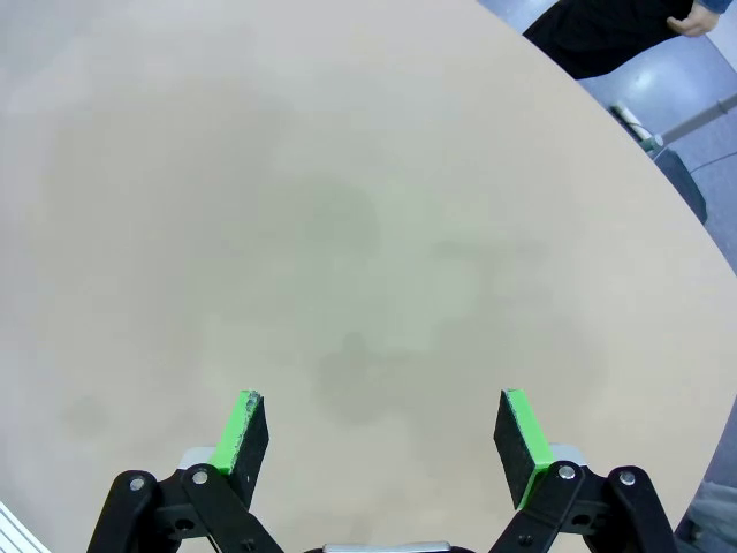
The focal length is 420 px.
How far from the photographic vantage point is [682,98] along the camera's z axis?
4.925 ft

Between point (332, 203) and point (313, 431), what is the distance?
0.487ft

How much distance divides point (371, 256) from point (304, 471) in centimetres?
14.7

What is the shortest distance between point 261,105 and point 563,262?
0.827 ft

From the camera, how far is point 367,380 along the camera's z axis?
26.2 cm

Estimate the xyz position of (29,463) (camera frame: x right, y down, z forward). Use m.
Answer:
(-0.251, 0.132, 0.210)

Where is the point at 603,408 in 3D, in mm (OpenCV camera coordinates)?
(189, 100, 290)

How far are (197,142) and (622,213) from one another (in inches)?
13.63

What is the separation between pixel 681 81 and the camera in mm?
1521

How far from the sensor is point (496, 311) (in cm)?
28.2

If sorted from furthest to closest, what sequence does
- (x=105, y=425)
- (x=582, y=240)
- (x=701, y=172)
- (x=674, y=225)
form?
(x=701, y=172)
(x=674, y=225)
(x=582, y=240)
(x=105, y=425)

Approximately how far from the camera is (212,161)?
0.853 feet

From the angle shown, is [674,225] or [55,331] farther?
[674,225]

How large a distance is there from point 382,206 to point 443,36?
168 millimetres

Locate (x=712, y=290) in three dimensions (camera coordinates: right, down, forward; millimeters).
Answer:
(359, 7, 332)

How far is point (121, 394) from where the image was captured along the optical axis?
0.763ft

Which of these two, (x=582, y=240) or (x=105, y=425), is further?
(x=582, y=240)

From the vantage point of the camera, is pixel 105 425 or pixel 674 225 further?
pixel 674 225

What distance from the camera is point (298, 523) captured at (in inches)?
9.55

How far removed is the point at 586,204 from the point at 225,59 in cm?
30.9

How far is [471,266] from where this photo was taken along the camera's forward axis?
28.3 centimetres

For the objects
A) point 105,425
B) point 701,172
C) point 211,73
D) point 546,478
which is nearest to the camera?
point 546,478

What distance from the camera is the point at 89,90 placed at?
9.78 inches
